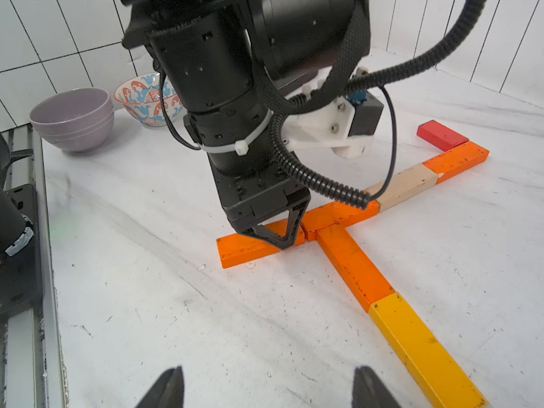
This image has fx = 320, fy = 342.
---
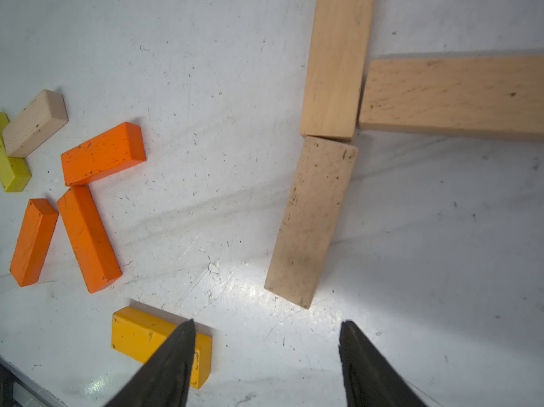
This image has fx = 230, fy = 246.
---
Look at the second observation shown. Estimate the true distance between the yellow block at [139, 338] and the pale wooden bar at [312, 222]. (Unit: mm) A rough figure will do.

approximately 161 millimeters

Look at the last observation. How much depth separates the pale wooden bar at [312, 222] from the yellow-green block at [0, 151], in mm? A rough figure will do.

approximately 114 millimeters

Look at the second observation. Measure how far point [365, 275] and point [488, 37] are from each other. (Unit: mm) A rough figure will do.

approximately 124 millimeters

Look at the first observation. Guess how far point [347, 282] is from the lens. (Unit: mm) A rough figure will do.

approximately 296 millimeters

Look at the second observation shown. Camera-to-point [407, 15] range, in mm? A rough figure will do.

approximately 121 millimeters

